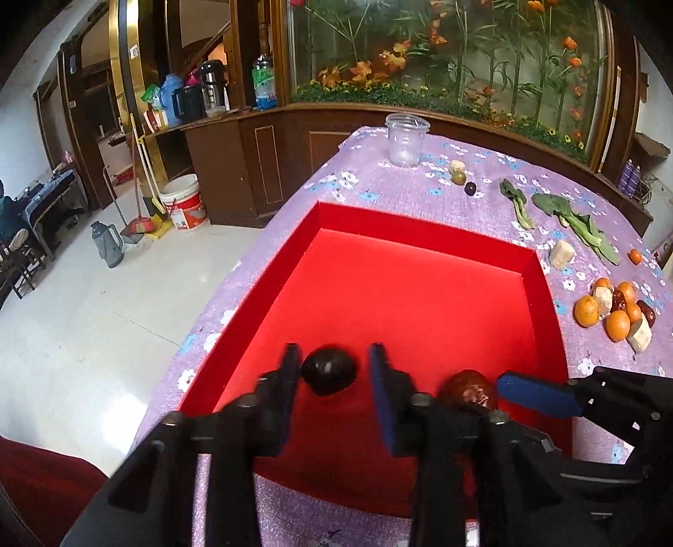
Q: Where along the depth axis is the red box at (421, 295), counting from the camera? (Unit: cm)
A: That's 20.9cm.
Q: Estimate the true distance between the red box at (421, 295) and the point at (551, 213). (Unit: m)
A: My estimate is 0.351m.
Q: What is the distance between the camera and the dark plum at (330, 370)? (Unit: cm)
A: 11.1cm.
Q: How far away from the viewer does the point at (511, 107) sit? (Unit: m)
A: About 0.855m from the camera.
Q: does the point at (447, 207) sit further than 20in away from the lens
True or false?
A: False
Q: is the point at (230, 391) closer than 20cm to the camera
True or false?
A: True
